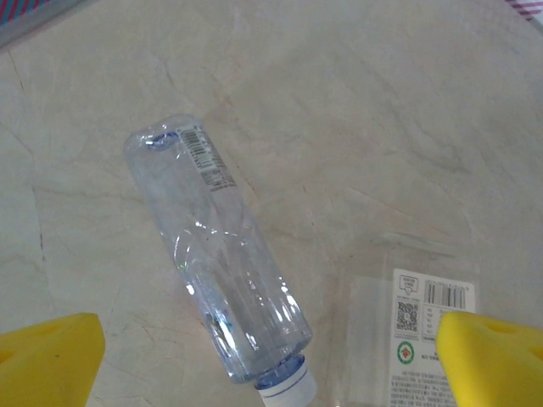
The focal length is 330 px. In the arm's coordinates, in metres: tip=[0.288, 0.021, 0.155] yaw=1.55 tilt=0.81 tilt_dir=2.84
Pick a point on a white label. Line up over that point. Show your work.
White label: at (208, 161)
Where the gripper would land: (218, 322)
Offset right in the image ≈ -0.012 m
Offset up in the image ≈ 0.088 m
Image right, in the arm's axes = (cos(yaw), sin(yaw)) = (cos(1.55), sin(1.55)) = (0.021, 1.000)
Image up, in the arm's axes = (-sin(yaw), cos(yaw)) = (-1.000, 0.021)
Move = offset right × image right + offset up × image up = -0.012 × (0.021, 1.000) + 0.088 × (-1.000, 0.021) = (-0.088, -0.010) m
Goal = tip + move = (0.288, 0.021) + (-0.088, -0.010) = (0.200, 0.011) m
Distance to move = √((-0.088)² + (-0.010)²) = 0.089 m
Lined up before moving (within 0.02 m)? 0.089 ≥ 0.02, so no
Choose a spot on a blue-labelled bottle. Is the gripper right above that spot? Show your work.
Blue-labelled bottle: at (259, 330)
Where the gripper would land: (218, 322)
Offset right in the image ≈ 0.022 m
Offset up in the image ≈ -0.004 m
Image right, in the arm's axes = (cos(yaw), sin(yaw)) = (cos(1.55), sin(1.55)) = (0.021, 1.000)
Image up, in the arm's axes = (-sin(yaw), cos(yaw)) = (-1.000, 0.021)
Move = offset right × image right + offset up × image up = 0.022 × (0.021, 1.000) + (-0.004) × (-1.000, 0.021) = (0.004, 0.022) m
Goal = tip + move = (0.288, 0.021) + (0.004, 0.022) = (0.292, 0.043) m
Distance to move = √(0.004² + 0.022²) = 0.022 m
Lined up (within 0.02 m)? 0.022 ≥ 0.02, so no
